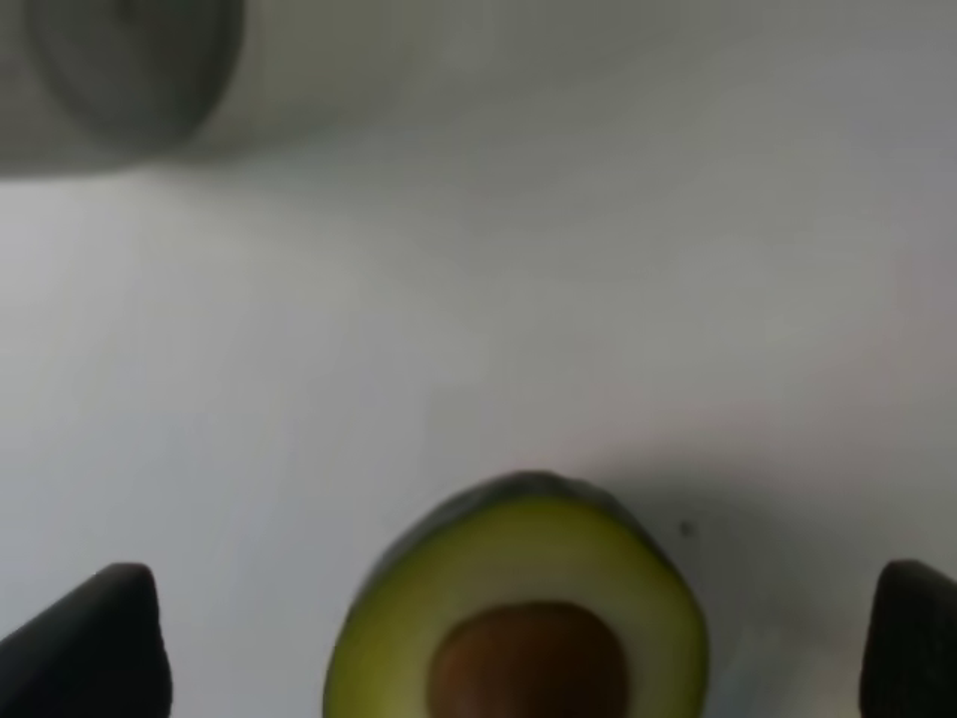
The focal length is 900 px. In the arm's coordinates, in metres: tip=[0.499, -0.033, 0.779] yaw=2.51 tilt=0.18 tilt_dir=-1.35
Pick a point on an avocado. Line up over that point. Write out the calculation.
Avocado: pixel (515, 554)
Where the gripper would land: (524, 528)
Gap right in the image ≈ -0.001 m
Gap up in the image ≈ -0.005 m
Image right, in the arm's axes = (cos(yaw), sin(yaw)) = (cos(2.51), sin(2.51)) = (-0.807, 0.590)
Image up, in the arm's axes = (-sin(yaw), cos(yaw)) = (-0.590, -0.807)
Move = gap right × image right + gap up × image up = -0.001 × (-0.807, 0.590) + (-0.005) × (-0.590, -0.807) = (0.004, 0.003) m
Goal = tip + move = (0.499, -0.033) + (0.004, 0.003) = (0.503, -0.030) m
Length of the move = √(0.004² + 0.003²) = 0.005 m
Already lined up (within 0.02 m)? 0.005 < 0.02, so yes
